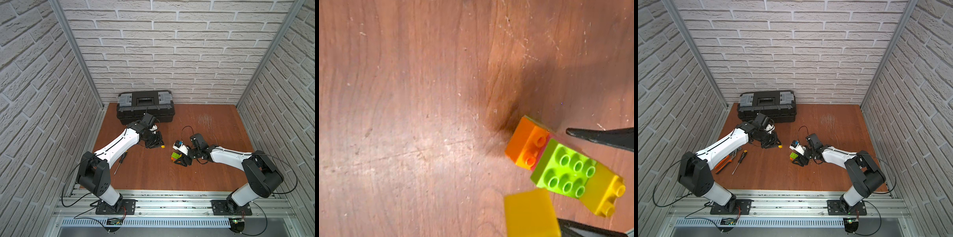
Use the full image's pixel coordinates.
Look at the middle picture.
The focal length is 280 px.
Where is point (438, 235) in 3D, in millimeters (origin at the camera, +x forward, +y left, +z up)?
(271, 29, -94)

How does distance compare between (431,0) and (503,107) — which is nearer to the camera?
(431,0)

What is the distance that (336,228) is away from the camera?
0.234 meters

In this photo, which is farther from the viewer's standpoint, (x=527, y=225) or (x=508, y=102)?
(x=508, y=102)

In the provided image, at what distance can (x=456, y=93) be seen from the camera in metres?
0.226

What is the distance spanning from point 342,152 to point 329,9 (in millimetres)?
86

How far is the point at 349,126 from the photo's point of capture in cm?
21.0

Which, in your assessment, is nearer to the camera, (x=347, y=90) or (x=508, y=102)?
(x=347, y=90)

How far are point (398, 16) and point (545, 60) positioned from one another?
0.396 feet

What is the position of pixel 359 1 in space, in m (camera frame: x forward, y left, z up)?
(0.185, 0.067, 0.066)

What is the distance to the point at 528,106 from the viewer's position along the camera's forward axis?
254 millimetres

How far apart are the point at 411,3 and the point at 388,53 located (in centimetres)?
3.4

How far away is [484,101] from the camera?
0.237 m

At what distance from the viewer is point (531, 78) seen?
0.802 ft

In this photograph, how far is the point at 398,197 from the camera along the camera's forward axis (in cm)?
24.3

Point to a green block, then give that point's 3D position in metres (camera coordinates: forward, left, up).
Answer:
(562, 169), at (0.201, -0.063, -0.034)

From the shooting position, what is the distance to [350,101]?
0.671ft

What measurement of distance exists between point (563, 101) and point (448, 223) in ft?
0.479
